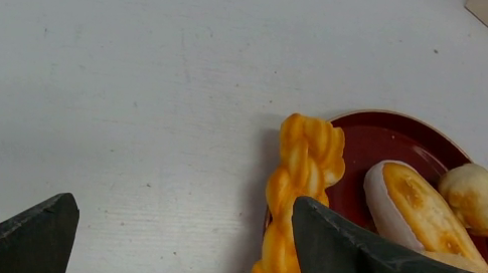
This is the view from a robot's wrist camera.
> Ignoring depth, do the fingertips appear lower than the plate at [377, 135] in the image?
Yes.
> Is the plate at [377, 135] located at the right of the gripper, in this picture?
Yes.
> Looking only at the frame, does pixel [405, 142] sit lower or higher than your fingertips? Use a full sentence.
In the frame, pixel [405, 142] appears higher than the fingertips.
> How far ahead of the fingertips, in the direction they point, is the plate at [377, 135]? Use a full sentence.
The remaining forward travel before the fingers are even with the plate at [377, 135] is 23.0 centimeters.
